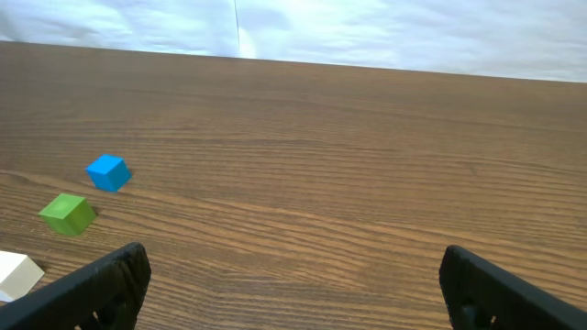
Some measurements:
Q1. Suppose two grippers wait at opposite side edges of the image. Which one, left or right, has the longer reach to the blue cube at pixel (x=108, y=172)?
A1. right

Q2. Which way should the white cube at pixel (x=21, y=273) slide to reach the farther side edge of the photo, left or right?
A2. right

